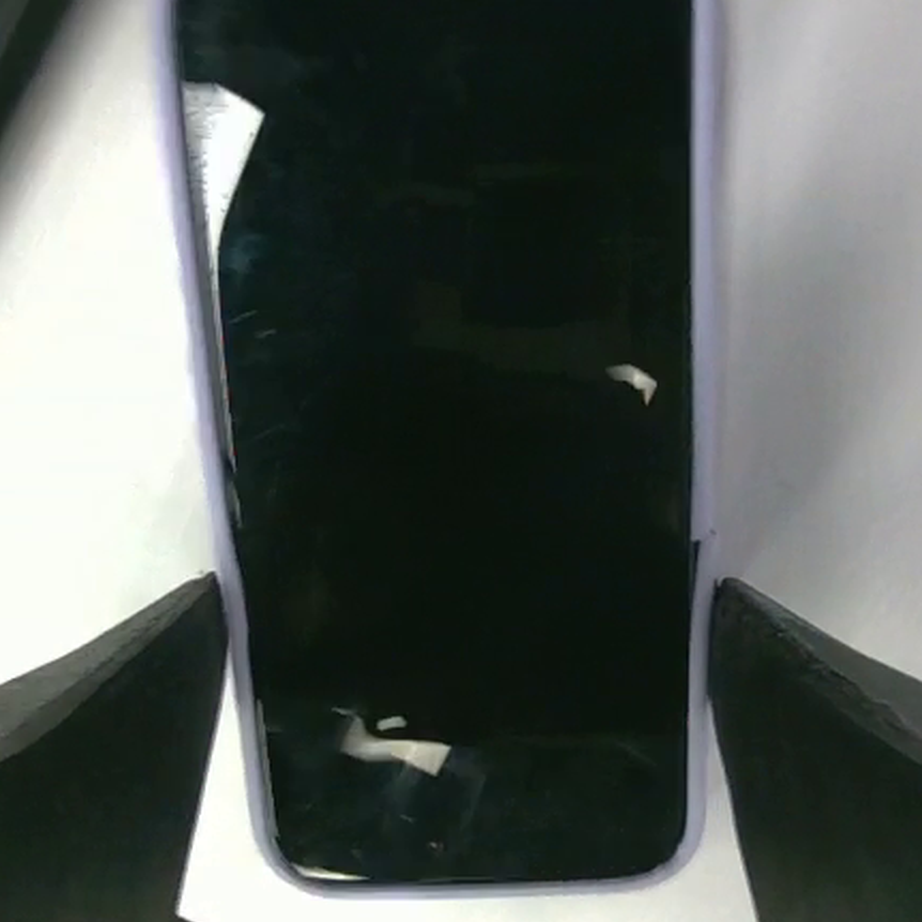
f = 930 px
**Question:** Compute the distance from the fingertips to the phone at x=448, y=287. I need it in mm.
**Answer:** 51 mm

